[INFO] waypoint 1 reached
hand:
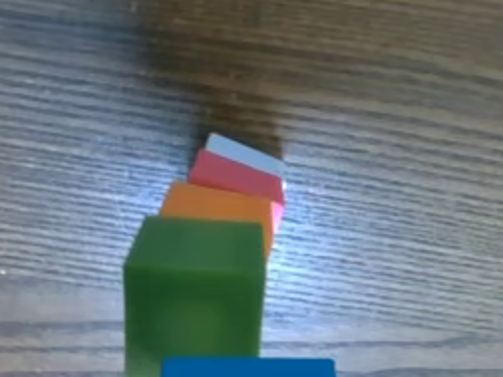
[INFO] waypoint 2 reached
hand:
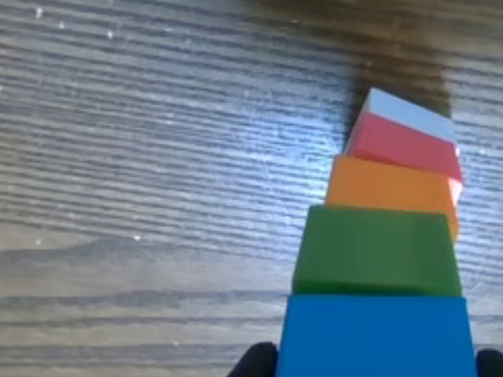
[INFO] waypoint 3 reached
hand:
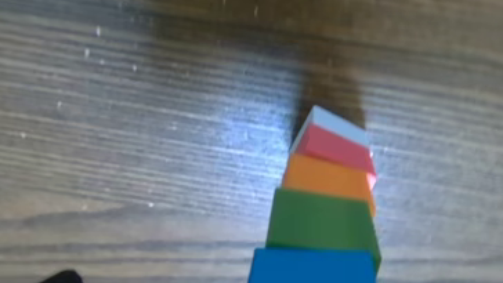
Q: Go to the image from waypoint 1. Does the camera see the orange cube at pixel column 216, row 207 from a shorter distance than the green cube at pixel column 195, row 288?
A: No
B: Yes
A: A
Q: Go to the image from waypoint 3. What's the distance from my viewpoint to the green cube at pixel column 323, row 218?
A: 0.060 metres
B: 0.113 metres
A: B
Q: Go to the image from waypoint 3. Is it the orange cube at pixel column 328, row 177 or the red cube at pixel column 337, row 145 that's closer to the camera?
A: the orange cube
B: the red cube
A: A
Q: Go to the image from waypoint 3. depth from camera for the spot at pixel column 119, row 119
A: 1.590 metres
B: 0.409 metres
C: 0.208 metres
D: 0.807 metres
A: C
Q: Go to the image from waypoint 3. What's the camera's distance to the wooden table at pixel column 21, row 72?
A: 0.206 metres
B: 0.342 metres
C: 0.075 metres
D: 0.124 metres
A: A
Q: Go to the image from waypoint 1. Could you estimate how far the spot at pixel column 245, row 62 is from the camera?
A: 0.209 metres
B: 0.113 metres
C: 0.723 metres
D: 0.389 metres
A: A
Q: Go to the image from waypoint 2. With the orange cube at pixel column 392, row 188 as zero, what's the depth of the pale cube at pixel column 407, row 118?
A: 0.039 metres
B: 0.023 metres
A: A
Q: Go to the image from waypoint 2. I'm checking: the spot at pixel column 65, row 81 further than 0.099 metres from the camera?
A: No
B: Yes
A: B
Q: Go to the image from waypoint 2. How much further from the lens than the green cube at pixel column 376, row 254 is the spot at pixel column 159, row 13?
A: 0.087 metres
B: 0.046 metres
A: A
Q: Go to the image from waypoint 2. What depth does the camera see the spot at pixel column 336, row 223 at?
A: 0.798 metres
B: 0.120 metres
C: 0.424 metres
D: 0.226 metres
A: B
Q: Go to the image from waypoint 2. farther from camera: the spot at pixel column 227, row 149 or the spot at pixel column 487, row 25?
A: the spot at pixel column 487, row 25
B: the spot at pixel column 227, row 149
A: B
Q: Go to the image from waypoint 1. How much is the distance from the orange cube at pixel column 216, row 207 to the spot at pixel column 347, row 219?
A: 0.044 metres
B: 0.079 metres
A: B
